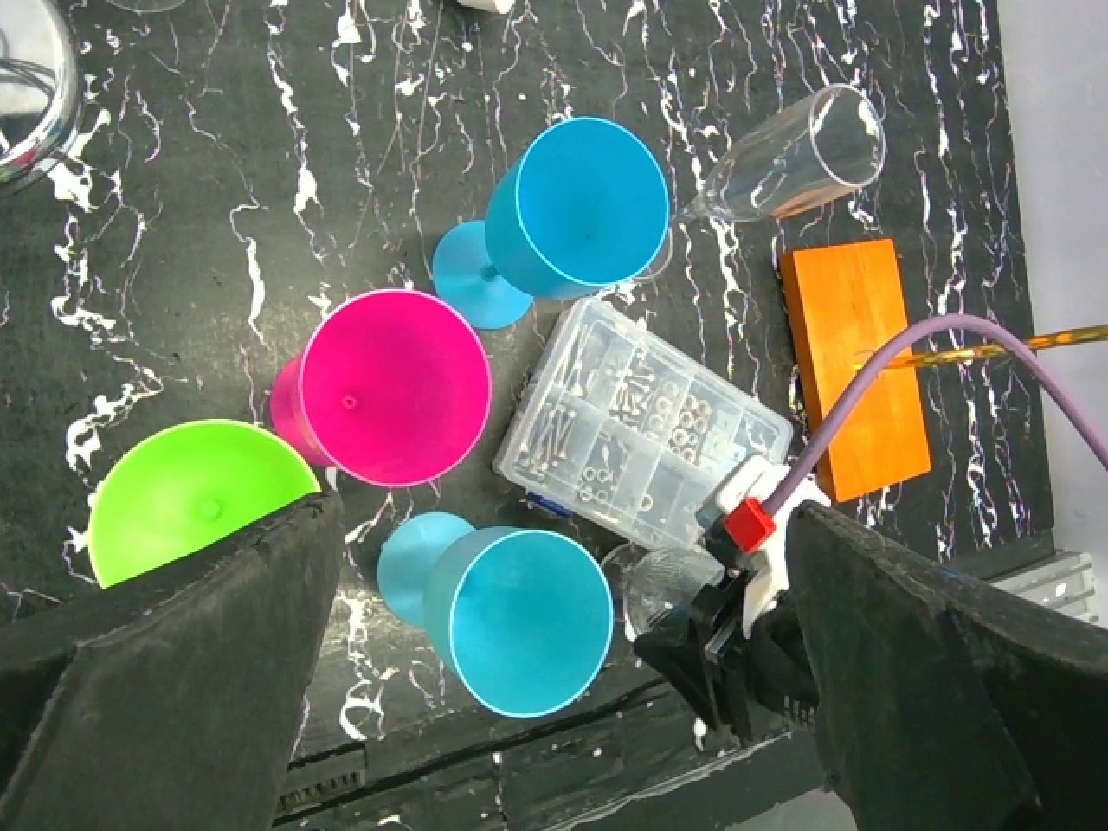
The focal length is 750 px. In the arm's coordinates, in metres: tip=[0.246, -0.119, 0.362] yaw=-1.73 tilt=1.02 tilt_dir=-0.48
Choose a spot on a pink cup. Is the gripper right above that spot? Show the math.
Pink cup: at (380, 397)
Where the gripper would land: (303, 484)
Gap right in the picture ≈ 0.029 m
Gap up in the picture ≈ 0.048 m
Picture right, in the arm's axes = (cos(yaw), sin(yaw)) = (cos(-1.73), sin(-1.73)) = (-0.159, -0.987)
Picture up, in the arm's axes = (-sin(yaw), cos(yaw)) = (0.987, -0.159)
Move = gap right * picture right + gap up * picture up = 0.029 * (-0.159, -0.987) + 0.048 * (0.987, -0.159) = (0.043, -0.036) m
Target = tip + move = (0.246, -0.119) + (0.043, -0.036) = (0.289, -0.155) m
Distance to move = sqrt(0.043^2 + (-0.036)^2) = 0.056 m
Lined up (within 0.02 m)? 0.056 >= 0.02, so no
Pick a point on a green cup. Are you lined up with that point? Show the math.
Green cup: at (206, 475)
Where the gripper would land: (303, 484)
Gap right in the picture ≈ -0.059 m
Gap up in the picture ≈ 0.006 m
Picture right, in the arm's axes = (cos(yaw), sin(yaw)) = (cos(-1.73), sin(-1.73)) = (-0.159, -0.987)
Picture up, in the arm's axes = (-sin(yaw), cos(yaw)) = (0.987, -0.159)
Move = gap right * picture right + gap up * picture up = -0.059 * (-0.159, -0.987) + 0.006 * (0.987, -0.159) = (0.015, 0.057) m
Target = tip + move = (0.246, -0.119) + (0.015, 0.057) = (0.261, -0.062) m
Distance to move = sqrt(0.015^2 + 0.057^2) = 0.059 m
Lined up (within 0.02 m)? 0.059 >= 0.02, so no
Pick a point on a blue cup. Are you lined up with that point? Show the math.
Blue cup: at (502, 589)
Where the gripper would land: (303, 484)
Gap right in the picture ≈ 0.091 m
Gap up in the picture ≈ -0.055 m
Picture right, in the arm's axes = (cos(yaw), sin(yaw)) = (cos(-1.73), sin(-1.73)) = (-0.159, -0.987)
Picture up, in the arm's axes = (-sin(yaw), cos(yaw)) = (0.987, -0.159)
Move = gap right * picture right + gap up * picture up = 0.091 * (-0.159, -0.987) + (-0.055) * (0.987, -0.159) = (-0.069, -0.081) m
Target = tip + move = (0.246, -0.119) + (-0.069, -0.081) = (0.177, -0.200) m
Distance to move = sqrt((-0.069)^2 + (-0.081)^2) = 0.106 m
Lined up (within 0.02 m)? 0.106 >= 0.02, so no
